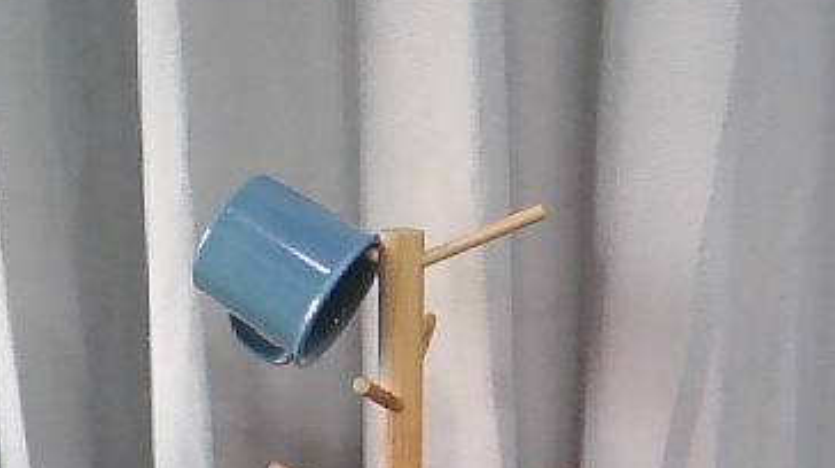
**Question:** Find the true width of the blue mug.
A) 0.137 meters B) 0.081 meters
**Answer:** B

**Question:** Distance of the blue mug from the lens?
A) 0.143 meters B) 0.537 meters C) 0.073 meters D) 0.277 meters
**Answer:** B

